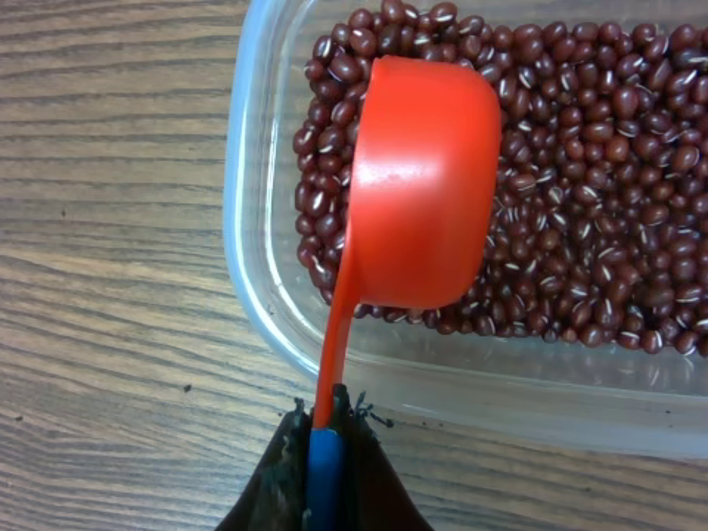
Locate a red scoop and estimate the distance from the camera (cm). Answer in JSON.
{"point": [424, 177], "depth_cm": 9.8}
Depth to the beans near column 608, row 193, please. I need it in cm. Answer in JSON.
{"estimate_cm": 14.8}
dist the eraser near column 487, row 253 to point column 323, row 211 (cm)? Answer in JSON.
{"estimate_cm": null}
